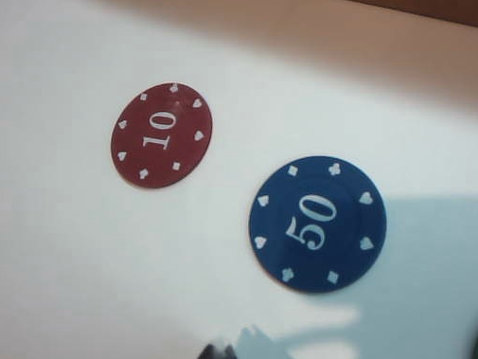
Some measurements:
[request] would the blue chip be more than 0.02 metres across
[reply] yes
